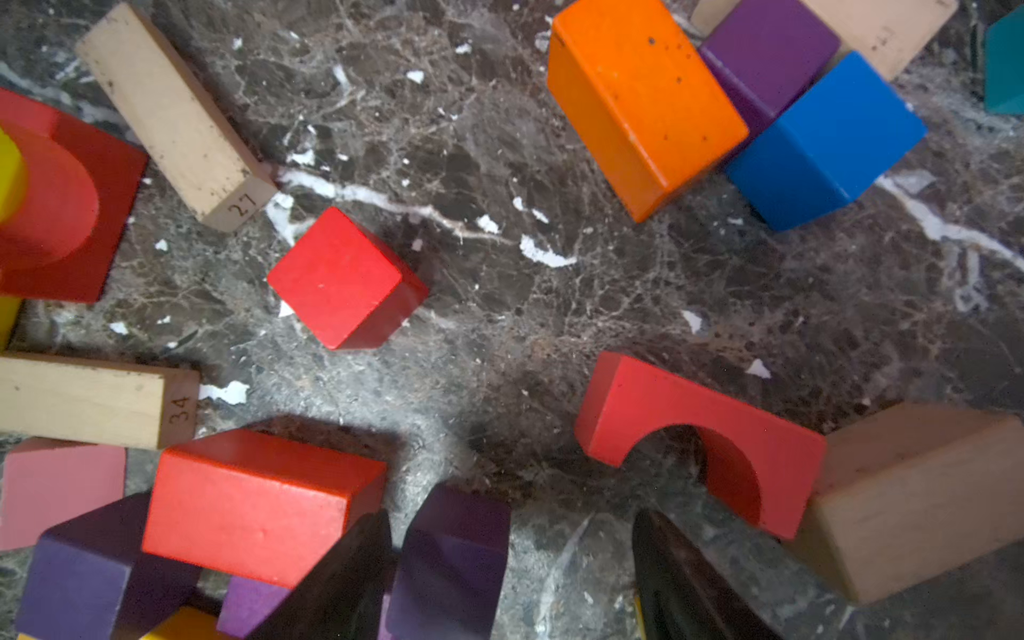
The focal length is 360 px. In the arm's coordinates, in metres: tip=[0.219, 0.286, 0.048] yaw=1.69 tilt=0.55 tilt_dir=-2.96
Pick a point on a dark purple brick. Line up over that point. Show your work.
Dark purple brick: at (453, 558)
Spot straight below the gripper: (513, 487)
Offset right in the picture ~ -0.016 m
Offset up in the picture ~ -0.010 m
Picture right, in the arm's axes = (cos(yaw), sin(yaw)) = (cos(1.69), sin(1.69)) = (-0.119, 0.993)
Picture up, in the arm's axes = (-sin(yaw), cos(yaw)) = (-0.993, -0.119)
Move = offset right * picture right + offset up * picture up = -0.016 * (-0.119, 0.993) + (-0.010) * (-0.993, -0.119) = (0.012, -0.015) m
Target = tip + move = (0.219, 0.286) + (0.012, -0.015) = (0.231, 0.271) m
Distance to move = sqrt(0.012**2 + (-0.015)**2) = 0.019 m
Lined up before moving (within 0.02 m)? 0.019 < 0.02, so yes
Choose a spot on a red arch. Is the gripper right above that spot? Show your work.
Red arch: at (766, 454)
Spot straight below the gripper: (513, 487)
Offset right in the picture ~ 0.072 m
Offset up in the picture ~ 0.019 m
Picture right, in the arm's axes = (cos(yaw), sin(yaw)) = (cos(1.69), sin(1.69)) = (-0.119, 0.993)
Picture up, in the arm's axes = (-sin(yaw), cos(yaw)) = (-0.993, -0.119)
Move = offset right * picture right + offset up * picture up = 0.072 * (-0.119, 0.993) + 0.019 * (-0.993, -0.119) = (-0.027, 0.069) m
Target = tip + move = (0.219, 0.286) + (-0.027, 0.069) = (0.192, 0.355) m
Distance to move = sqrt((-0.027)**2 + 0.069**2) = 0.074 m
Lined up (within 0.02 m)? 0.074 >= 0.02, so no
